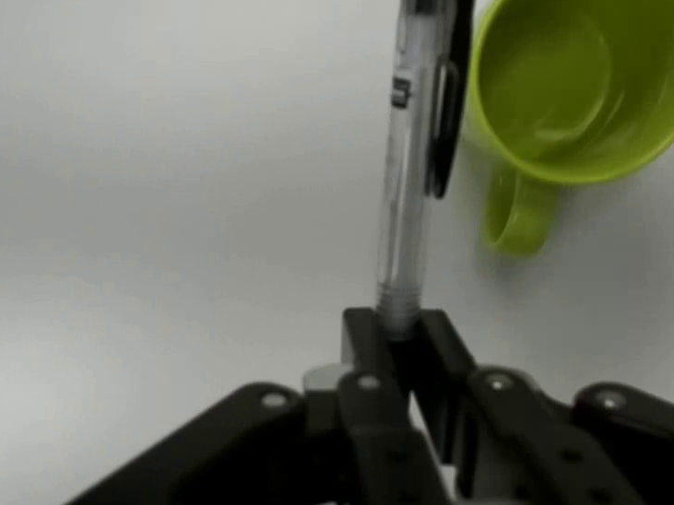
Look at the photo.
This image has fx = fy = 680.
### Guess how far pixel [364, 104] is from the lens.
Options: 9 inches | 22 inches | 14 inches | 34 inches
14 inches

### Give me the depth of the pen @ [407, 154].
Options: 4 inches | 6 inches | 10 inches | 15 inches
6 inches

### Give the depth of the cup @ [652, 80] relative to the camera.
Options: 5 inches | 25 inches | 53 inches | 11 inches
11 inches

